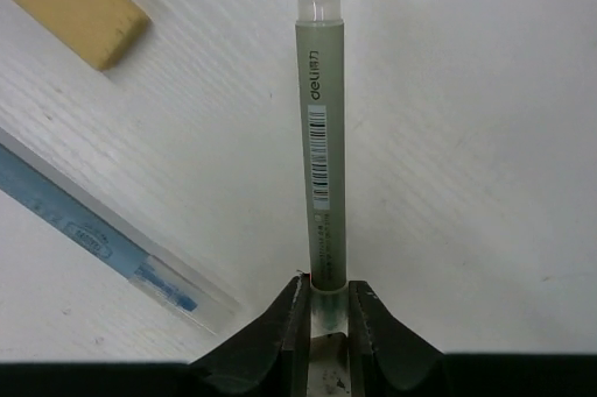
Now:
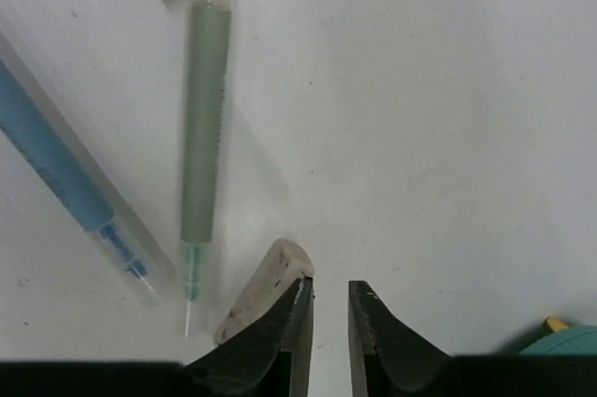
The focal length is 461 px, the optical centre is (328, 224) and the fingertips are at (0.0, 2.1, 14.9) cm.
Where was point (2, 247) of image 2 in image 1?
[74, 314]
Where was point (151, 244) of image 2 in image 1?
[202, 282]
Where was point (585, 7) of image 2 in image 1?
out of view
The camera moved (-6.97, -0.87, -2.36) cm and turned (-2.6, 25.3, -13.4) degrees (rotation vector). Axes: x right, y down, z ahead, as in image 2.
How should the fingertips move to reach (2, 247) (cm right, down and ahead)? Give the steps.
Match in image 1: (74, 314)
Lens distortion: small
With the camera's turn undone = (74, 314) rotated by (2.6, -25.3, 13.4) degrees = (-328, 209)
Parallax in x = -328 - 2 = -330 px
Pixels from centre = -328 - 328 = -656 px
Depth = (focal length * move right - pixels from centre * move ahead) / parallax = (461 * (-6.97) - (-656) * (-2.36)) / (-330) = (-3213.17 - 1548.16) / (-330) = -4761.33 / (-330) = 14.4 cm
Right of the camera = (x - centre x) * depth / focal length = (2 - 328) * 14.4 / 461 = -10.2 cm
Down from the camera = (y - centre y) * depth / focal length = (247 - 224) * 14.4 / 461 = 0.7 cm
From the fingertips = (right, down, depth) - fingertips = (-10.2, 0.7, 14.4) - (0.0, 2.1, 14.9) = (-10.2, -1.4, -0.5) cm
Between the fingers? no
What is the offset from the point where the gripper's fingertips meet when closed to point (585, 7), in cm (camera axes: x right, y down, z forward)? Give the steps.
Match in image 1: out of view, so can't triangulate
Depth by eye ≈ 19.0 cm
Right of the camera ≈ 10.8 cm
Down from the camera ≈ -9.1 cm
From the fingertips = (right, down, depth) - fingertips = (10.8, -9.1, 19.0) - (0.0, 2.1, 14.9) = (10.8, -11.2, 4.1) cm
Between the fingers? no
